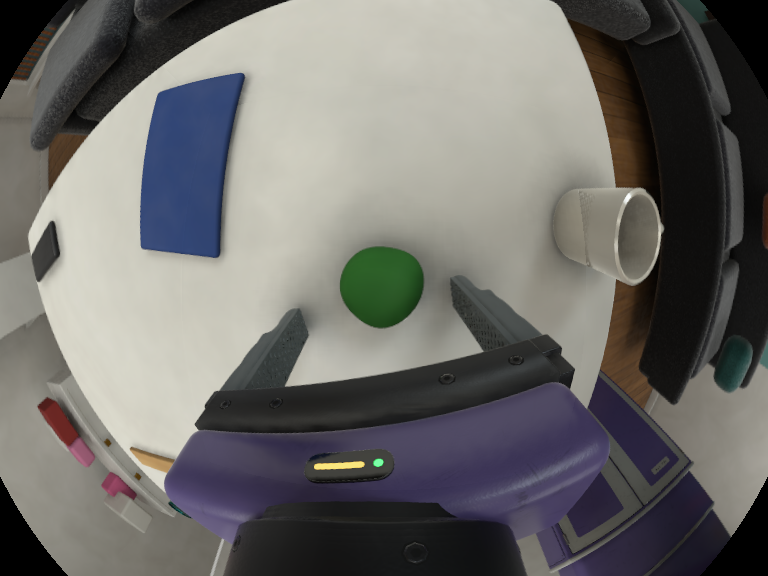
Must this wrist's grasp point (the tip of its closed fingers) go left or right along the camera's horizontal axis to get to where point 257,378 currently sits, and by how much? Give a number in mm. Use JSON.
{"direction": "left", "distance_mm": 55}

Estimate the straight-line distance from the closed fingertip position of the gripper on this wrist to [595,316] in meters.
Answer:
0.228

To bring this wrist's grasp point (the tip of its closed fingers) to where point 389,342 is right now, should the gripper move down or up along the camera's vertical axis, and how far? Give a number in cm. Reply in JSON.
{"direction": "down", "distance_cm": 2.9}

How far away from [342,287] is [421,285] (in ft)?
0.154

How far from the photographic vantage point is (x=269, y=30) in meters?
0.118

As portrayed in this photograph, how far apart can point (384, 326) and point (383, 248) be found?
0.046 metres

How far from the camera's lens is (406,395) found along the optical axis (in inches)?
2.47

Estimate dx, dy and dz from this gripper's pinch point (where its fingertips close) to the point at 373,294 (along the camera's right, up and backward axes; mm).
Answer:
(0, 11, 46)

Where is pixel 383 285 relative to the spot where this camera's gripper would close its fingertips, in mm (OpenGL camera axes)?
(5, 16, 47)

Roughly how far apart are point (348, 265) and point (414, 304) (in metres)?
0.046

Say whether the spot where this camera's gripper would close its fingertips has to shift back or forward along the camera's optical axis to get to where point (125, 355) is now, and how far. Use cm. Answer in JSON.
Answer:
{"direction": "forward", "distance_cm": 2.0}

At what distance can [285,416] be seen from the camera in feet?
0.202

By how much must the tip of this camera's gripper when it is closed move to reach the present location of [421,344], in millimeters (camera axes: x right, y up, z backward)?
(36, -31, -19)

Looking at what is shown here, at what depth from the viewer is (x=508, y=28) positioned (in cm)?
12.0

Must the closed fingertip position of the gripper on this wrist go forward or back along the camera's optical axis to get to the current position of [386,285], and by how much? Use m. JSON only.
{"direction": "back", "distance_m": 0.048}

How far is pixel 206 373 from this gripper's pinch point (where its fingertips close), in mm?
192

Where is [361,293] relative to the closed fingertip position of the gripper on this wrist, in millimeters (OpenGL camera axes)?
(-7, 11, 42)

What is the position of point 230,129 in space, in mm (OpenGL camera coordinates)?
(-113, 117, -141)

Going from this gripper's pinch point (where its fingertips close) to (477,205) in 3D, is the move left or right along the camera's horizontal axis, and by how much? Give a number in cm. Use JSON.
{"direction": "right", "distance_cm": 7.3}

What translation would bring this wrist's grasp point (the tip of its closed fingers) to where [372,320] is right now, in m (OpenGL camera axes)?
(-0.001, -0.004, 0.039)
